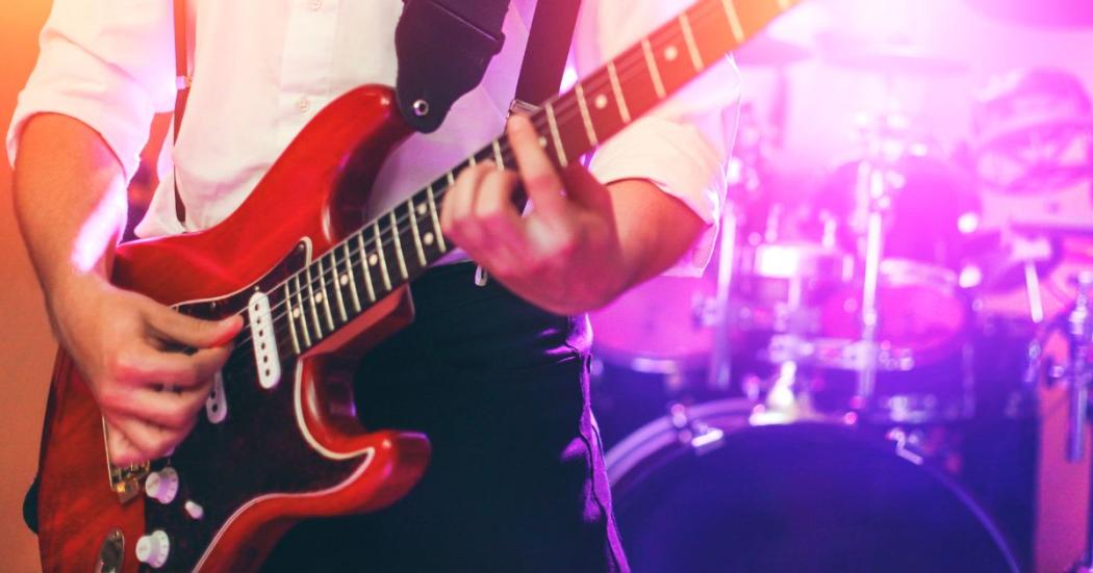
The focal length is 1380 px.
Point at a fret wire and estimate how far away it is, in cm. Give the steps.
Location: (312, 302)
Opposite edges: (306, 265), (320, 337)
Span in the image = sqrt((320 - 306)^2 + (337 - 265)^2) = 73 px
Physical span ≈ 5.6 cm
Distance = focal length * physical span / span in the image = 1380 * 5.6 / 73 = 105.9 cm
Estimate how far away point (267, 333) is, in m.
1.09
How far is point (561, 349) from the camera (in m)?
1.12
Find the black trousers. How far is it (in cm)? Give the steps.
Location: (479, 443)
Opposite edges: (439, 568), (522, 303)
Span in the image = sqrt((522 - 439)^2 + (568 - 303)^2) = 278 px
Physical span ≈ 22.3 cm
Distance = focal length * physical span / span in the image = 1380 * 22.3 / 278 = 110.7 cm
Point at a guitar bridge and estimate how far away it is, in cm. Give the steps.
Location: (124, 474)
Opposite edges: (103, 420), (134, 497)
Span in the image = sqrt((134 - 103)^2 + (497 - 420)^2) = 83 px
Physical span ≈ 7.0 cm
Distance = focal length * physical span / span in the image = 1380 * 7.0 / 83 = 116.4 cm
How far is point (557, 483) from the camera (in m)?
1.11
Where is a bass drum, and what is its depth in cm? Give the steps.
Location: (787, 501)
Opposite edges: (610, 475), (1000, 534)
Span in the image = sqrt((1000 - 610)^2 + (534 - 475)^2) = 394 px
Physical span ≈ 54.7 cm
Distance = focal length * physical span / span in the image = 1380 * 54.7 / 394 = 191.6 cm
